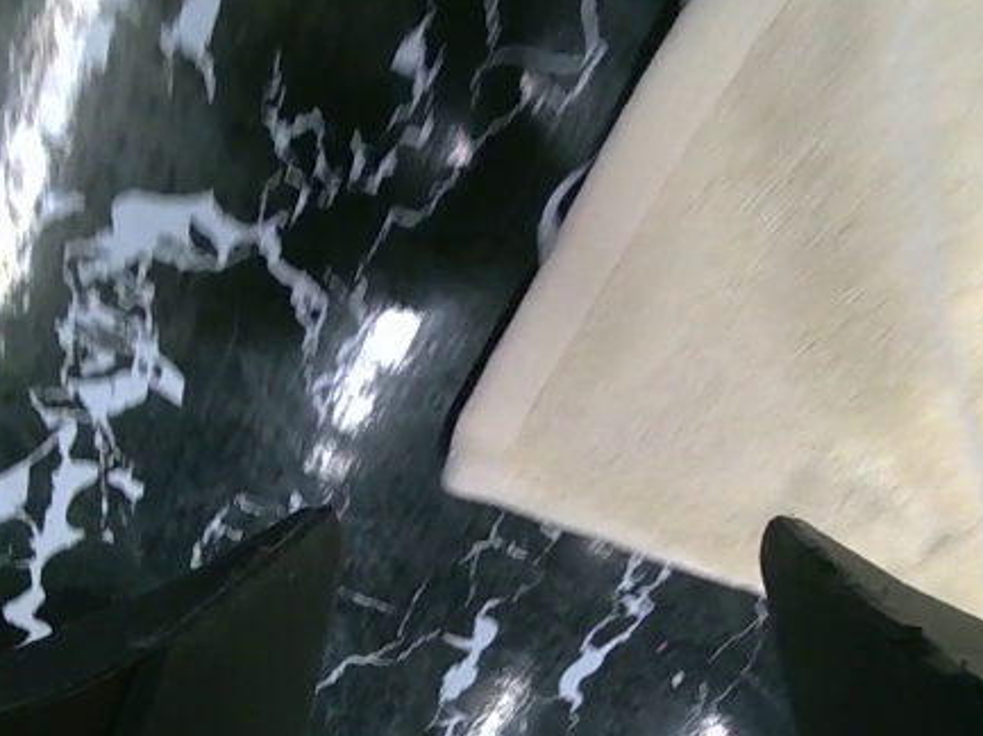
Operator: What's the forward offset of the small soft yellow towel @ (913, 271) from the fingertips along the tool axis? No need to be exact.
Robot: Approximately 0.08 metres.
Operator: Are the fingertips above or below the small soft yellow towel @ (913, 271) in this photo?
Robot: Below.
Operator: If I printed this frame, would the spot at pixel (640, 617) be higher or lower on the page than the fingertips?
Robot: Lower.
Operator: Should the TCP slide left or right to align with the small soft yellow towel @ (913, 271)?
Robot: Right.
